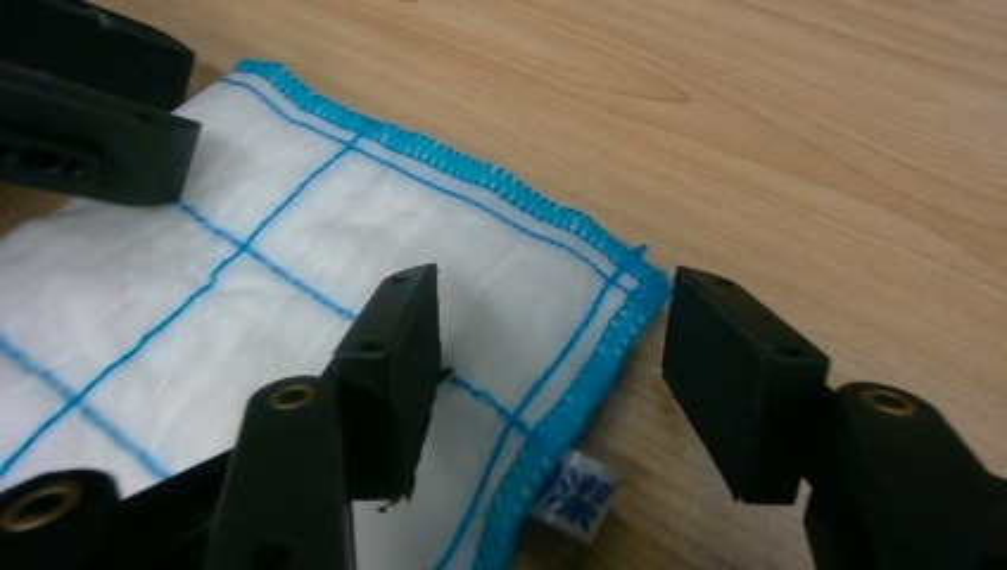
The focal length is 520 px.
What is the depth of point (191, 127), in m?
0.124
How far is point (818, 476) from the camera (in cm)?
6.6
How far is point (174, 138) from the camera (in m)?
0.122
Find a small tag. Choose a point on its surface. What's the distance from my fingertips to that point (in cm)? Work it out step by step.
Where the fingertips would meet: pixel (543, 324), depth ~ 11.2 cm
Small tag: pixel (575, 490), depth ~ 10.1 cm
Ahead = object depth - fingertip depth = 10.1 - 11.2 = -1.1 cm
Right of the fingertips ~ 0.6 cm
Down from the fingertips ~ 3.2 cm
Total distance = sqrt(ahead**2 + right**2 + down**2) = sqrt((-1.1)**2 + 0.6**2 + 3.2**2) = 3.4 cm
